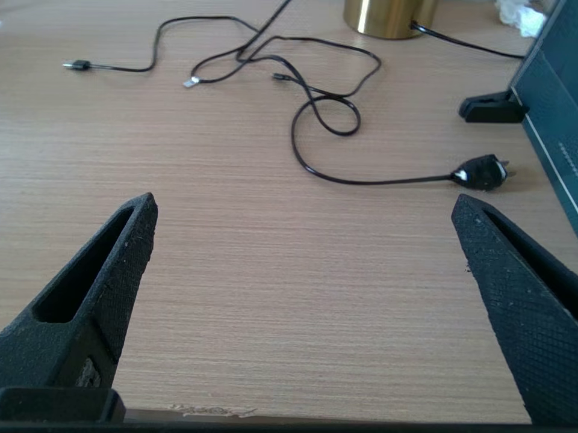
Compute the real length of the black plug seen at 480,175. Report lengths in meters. approximately 0.047 m
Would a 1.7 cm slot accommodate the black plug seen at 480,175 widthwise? no
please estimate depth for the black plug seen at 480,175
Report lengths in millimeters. approximately 336 mm
